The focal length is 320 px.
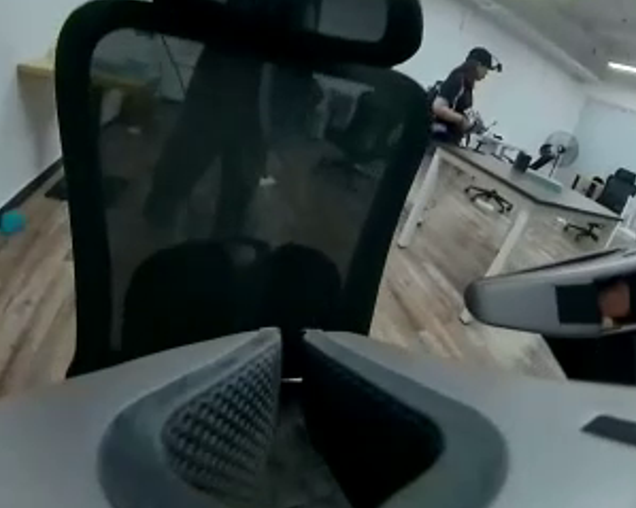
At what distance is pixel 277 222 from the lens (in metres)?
0.440

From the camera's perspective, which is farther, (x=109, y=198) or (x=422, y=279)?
(x=422, y=279)

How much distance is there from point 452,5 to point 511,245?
4060 millimetres

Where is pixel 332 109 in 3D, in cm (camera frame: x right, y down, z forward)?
(2.3, -19.7, 40.8)

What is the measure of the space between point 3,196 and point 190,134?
1436 millimetres

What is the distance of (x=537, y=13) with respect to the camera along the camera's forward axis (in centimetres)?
335.5

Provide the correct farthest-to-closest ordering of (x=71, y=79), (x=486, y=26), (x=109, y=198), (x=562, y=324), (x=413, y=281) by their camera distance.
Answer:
(x=486, y=26) > (x=413, y=281) > (x=109, y=198) > (x=71, y=79) > (x=562, y=324)

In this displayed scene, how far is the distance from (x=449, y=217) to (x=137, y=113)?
285.0 cm

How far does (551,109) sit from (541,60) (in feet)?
3.215

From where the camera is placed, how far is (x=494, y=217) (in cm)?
316.1

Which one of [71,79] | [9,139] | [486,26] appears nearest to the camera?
[71,79]

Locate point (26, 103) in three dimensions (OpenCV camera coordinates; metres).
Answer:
(-1.355, -0.631, 1.028)

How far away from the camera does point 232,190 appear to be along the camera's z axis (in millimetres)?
405

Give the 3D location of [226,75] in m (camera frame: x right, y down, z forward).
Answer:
(-0.113, -0.218, 0.343)

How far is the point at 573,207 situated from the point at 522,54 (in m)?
4.457

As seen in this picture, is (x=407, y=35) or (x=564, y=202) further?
(x=564, y=202)

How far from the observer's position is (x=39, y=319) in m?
0.894

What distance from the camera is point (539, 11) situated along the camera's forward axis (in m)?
3.338

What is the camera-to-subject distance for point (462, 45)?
3.798m

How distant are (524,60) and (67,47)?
237.12 inches

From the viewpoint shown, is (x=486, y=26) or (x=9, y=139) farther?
(x=486, y=26)

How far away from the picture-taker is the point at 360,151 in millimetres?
445

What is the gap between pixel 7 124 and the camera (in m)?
0.937
